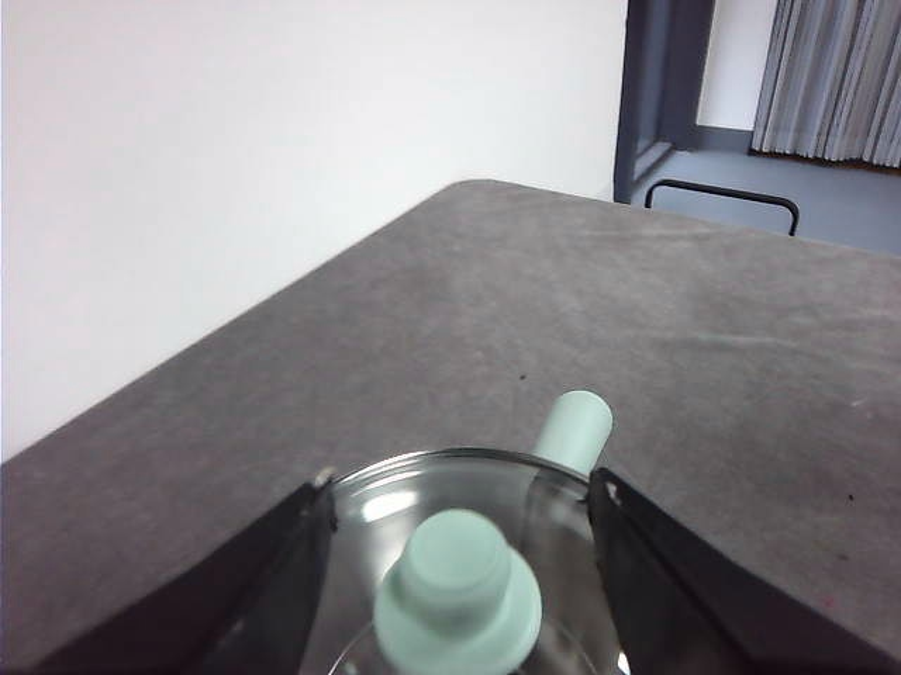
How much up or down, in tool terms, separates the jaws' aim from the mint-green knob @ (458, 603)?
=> 2.2 inches down
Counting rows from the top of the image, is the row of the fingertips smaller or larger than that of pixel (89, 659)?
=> smaller
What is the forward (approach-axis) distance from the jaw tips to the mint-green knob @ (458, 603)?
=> 1.2 inches
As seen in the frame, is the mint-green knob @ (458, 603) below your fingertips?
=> yes
